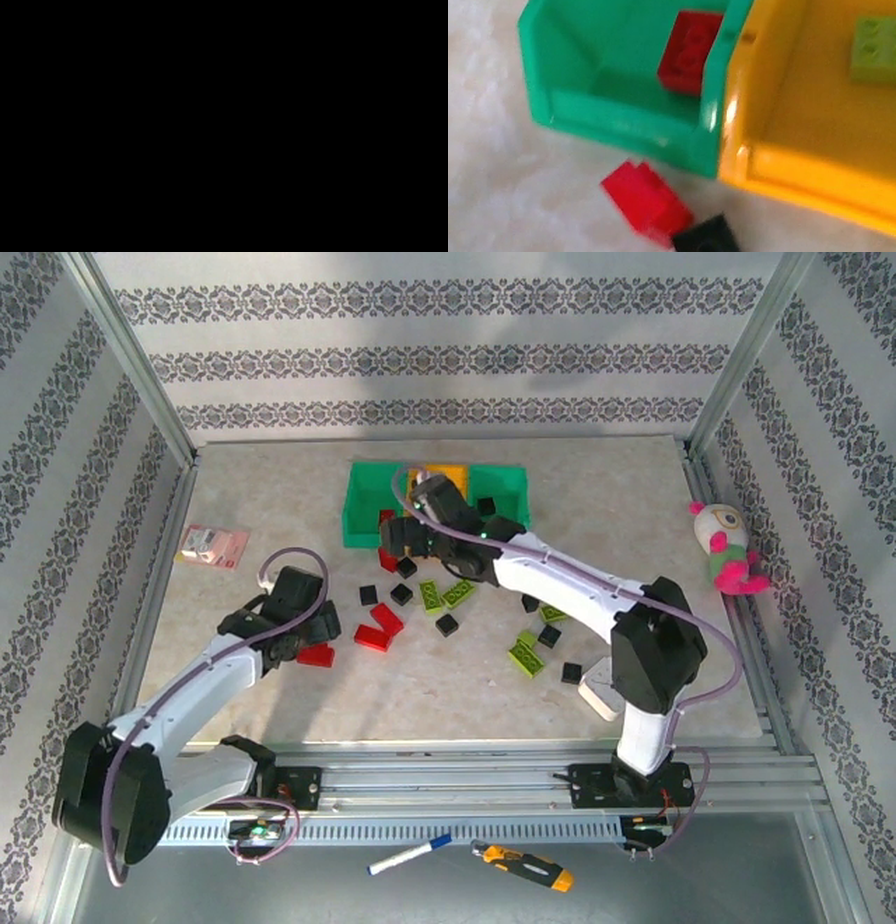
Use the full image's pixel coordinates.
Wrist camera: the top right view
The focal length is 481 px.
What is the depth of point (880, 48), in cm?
25.6
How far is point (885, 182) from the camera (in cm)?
20.9
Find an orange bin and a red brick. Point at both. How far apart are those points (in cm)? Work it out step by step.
Orange bin: pixel (831, 162), depth ≈ 21.9 cm
Red brick: pixel (688, 51), depth ≈ 28.6 cm
Gap across the image ≈ 8.7 cm
Depth gap = 28.6 - 21.9 = 6.7 cm
Straight-line distance = √(gap across the image² + depth gap²) = √(8.7² + 6.7²) = 11.0 cm
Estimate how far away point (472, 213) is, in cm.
31.9
